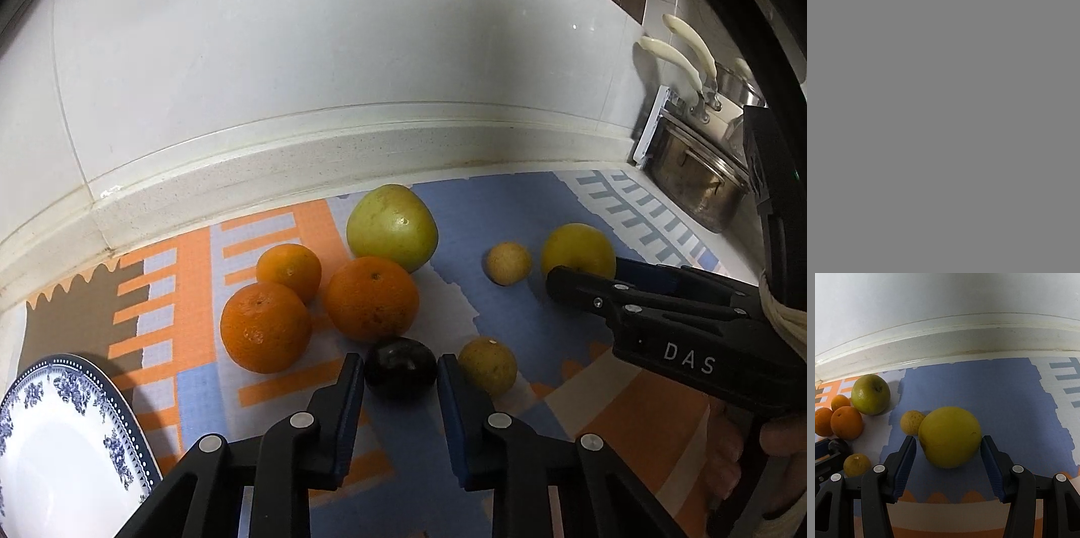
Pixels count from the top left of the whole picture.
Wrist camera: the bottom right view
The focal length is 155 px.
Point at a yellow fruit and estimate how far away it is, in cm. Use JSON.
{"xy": [949, 436], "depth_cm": 10.1}
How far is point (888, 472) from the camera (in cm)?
7.4
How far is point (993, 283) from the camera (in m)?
0.172
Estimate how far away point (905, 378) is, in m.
0.216
